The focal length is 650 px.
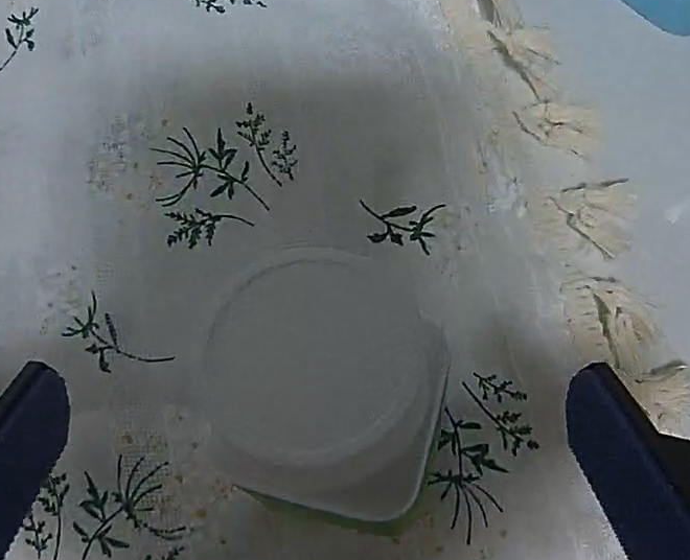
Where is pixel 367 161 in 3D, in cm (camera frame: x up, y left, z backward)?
(3.3, -0.6, -17.9)

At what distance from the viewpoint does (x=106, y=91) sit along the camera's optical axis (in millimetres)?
180

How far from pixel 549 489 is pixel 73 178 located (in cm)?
15.5

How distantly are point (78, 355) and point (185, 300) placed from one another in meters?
0.032

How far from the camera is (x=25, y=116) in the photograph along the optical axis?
0.577 ft

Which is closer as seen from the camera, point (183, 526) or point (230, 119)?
point (183, 526)

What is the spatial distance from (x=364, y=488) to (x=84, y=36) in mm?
164

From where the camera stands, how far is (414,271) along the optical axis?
169 mm

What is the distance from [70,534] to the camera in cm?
14.1

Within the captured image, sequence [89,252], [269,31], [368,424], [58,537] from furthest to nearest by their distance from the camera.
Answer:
[269,31] → [89,252] → [58,537] → [368,424]

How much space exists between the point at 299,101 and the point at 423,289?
0.066 meters

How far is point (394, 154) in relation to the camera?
179 mm

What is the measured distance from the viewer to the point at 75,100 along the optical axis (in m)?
0.179

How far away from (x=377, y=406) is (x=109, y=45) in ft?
0.496

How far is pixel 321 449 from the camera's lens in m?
0.092

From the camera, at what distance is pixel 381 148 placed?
0.590ft

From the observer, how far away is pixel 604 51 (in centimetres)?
21.4

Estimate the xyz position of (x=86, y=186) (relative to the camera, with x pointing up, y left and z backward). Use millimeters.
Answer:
(25, 73, -172)

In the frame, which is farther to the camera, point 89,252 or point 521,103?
point 521,103

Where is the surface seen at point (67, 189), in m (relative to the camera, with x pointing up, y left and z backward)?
(0.024, 0.079, -0.171)

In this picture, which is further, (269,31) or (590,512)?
(269,31)

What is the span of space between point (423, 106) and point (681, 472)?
5.28 inches

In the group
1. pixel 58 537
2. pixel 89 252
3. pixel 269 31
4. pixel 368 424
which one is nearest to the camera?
pixel 368 424
